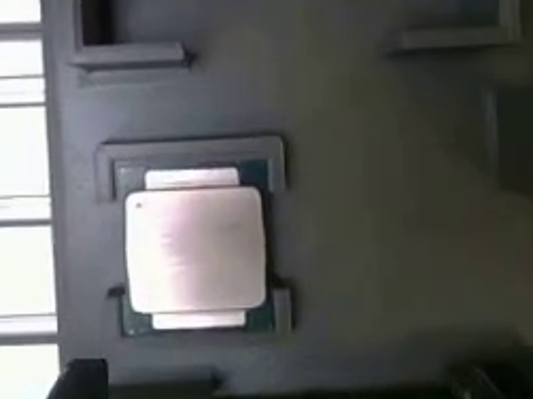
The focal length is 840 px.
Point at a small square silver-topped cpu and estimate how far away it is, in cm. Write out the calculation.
Position in the image: (192, 240)
Endpoints: (126, 260), (264, 255)
Size in the image = sqrt((264 - 126)**2 + (260 - 255)**2) = 138 px
Physical size ~ 4.1 cm
Depth = focal length * physical size / size in the image = 840 * 4.1 / 138 = 25.0 cm
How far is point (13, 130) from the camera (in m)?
0.271
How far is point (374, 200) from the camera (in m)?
0.266
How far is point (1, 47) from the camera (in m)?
0.271
